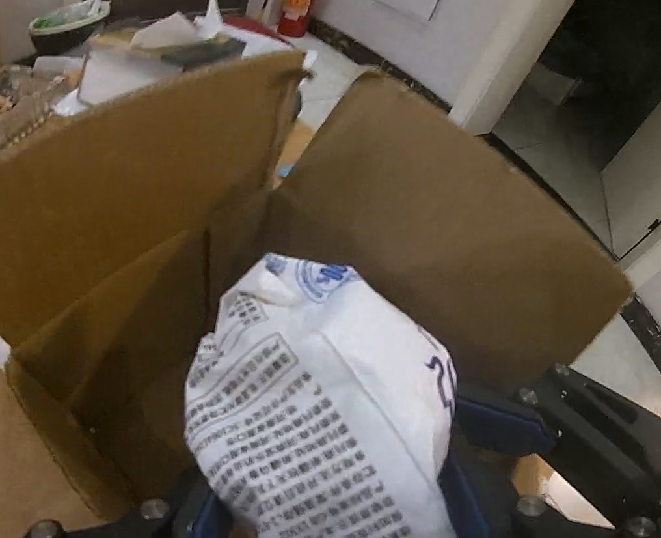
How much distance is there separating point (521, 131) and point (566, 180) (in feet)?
1.139

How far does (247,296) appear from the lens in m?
0.102

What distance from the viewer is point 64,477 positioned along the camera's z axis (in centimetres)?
8.7

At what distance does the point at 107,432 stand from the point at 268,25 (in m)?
2.092

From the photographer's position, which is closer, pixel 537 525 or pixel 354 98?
pixel 537 525

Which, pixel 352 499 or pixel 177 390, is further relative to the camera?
pixel 177 390

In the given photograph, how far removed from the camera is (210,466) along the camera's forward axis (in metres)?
0.080

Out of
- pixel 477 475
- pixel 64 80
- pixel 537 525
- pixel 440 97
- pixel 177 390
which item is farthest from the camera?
pixel 440 97

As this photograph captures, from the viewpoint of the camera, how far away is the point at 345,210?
0.552ft

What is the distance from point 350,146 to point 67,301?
0.414 ft

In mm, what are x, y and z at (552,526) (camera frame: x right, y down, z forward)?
(44, 49, 57)

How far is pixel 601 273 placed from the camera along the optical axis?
0.133 metres

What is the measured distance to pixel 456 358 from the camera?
6.21 inches

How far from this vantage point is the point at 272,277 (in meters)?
0.104

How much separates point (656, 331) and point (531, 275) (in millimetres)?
1444

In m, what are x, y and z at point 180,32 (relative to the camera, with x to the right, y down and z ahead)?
(-0.121, -0.197, 0.267)

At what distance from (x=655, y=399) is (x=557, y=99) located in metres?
2.162

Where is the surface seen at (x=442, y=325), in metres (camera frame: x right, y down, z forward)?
(0.046, 0.023, 0.158)

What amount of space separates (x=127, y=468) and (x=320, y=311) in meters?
0.171

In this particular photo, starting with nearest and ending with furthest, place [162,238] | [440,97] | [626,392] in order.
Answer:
[162,238]
[626,392]
[440,97]

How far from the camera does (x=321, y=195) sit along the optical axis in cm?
17.1

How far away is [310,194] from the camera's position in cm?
17.3

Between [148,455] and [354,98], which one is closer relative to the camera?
[354,98]
